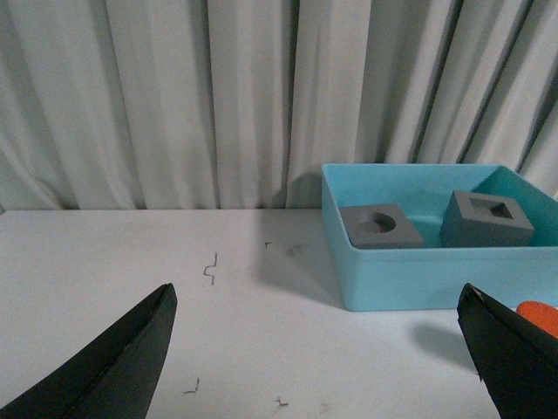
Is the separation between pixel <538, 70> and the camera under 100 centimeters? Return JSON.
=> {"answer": true}
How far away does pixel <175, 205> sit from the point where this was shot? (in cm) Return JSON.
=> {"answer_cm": 64.1}
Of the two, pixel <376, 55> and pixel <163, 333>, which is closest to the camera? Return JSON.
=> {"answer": "pixel <163, 333>"}
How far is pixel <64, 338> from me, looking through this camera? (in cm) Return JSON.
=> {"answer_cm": 40.3}
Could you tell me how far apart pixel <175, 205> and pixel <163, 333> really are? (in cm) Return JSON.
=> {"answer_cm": 57.5}
